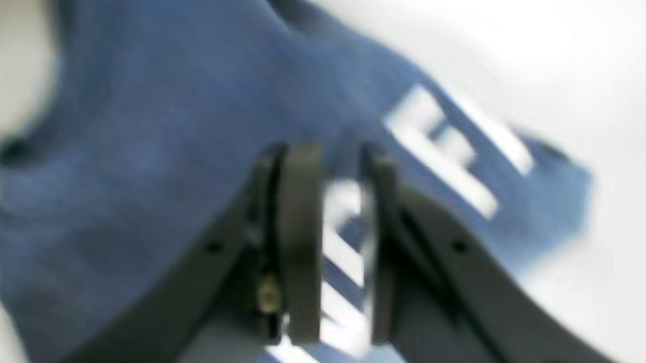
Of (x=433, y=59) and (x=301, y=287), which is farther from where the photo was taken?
(x=433, y=59)

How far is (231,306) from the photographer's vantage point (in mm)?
78

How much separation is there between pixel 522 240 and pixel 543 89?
56 mm

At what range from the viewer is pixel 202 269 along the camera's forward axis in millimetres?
79

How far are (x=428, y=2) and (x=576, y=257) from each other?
0.383ft

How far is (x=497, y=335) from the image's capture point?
0.062m

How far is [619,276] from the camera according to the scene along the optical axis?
14.9 cm

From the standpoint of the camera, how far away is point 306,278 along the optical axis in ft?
0.301

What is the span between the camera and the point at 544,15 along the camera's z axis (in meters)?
0.178

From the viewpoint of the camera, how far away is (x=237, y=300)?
8.0 centimetres

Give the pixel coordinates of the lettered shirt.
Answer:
[172,114]

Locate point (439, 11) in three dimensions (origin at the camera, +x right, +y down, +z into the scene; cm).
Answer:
(4.8, -7.0, 19.7)

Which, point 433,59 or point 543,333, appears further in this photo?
point 433,59

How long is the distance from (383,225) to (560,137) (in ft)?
0.350

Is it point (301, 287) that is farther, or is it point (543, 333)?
point (301, 287)

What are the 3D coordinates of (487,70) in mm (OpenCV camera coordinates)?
(63, -42, 183)

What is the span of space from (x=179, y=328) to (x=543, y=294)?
0.438 ft

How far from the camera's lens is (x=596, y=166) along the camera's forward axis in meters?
0.159
